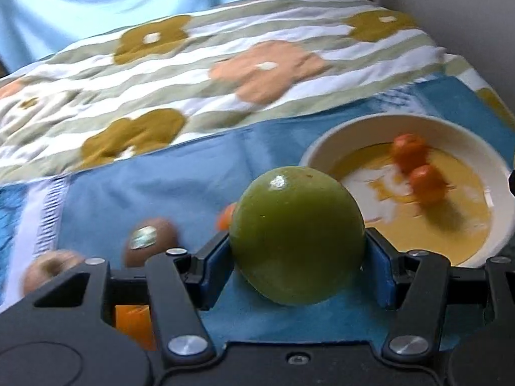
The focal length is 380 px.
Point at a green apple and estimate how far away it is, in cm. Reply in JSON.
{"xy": [298, 245], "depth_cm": 12.2}
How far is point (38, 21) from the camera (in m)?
1.312
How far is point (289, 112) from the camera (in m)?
0.831
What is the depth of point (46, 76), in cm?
104.0
